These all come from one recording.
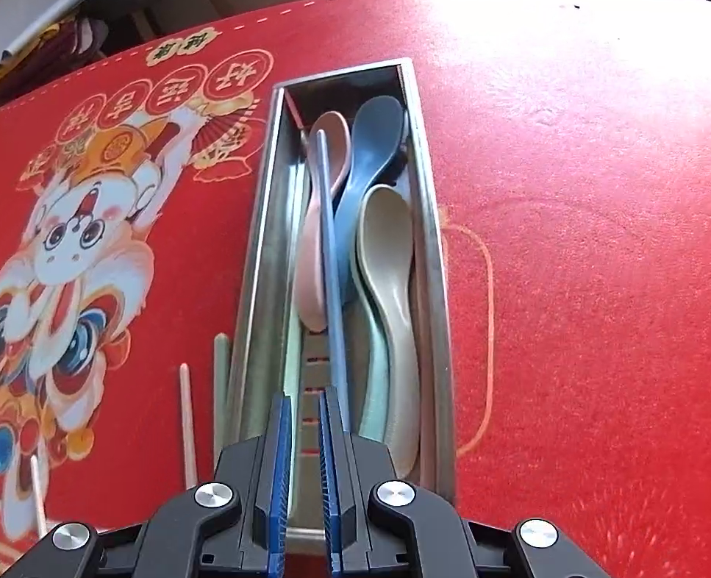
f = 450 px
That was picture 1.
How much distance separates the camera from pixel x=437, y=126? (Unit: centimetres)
29.8 centimeters

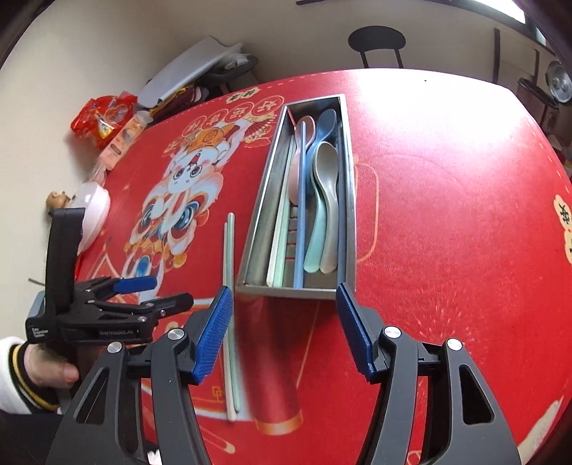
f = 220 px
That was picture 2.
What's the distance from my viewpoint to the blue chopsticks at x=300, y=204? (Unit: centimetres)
22.6 centimeters

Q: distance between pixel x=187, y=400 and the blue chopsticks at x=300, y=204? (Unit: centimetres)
20.2 centimeters

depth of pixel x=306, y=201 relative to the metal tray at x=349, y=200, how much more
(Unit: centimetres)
4.9 centimeters

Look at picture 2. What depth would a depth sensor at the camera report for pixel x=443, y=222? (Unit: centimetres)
17.8 centimeters

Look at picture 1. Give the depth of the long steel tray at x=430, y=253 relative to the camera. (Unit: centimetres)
20.4 centimeters

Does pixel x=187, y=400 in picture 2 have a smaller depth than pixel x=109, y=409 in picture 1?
yes

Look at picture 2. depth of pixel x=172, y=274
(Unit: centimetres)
27.2 centimeters

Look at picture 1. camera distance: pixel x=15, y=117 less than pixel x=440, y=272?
no

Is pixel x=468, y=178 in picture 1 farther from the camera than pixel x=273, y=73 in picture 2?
no

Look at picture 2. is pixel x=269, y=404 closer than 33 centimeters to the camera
yes

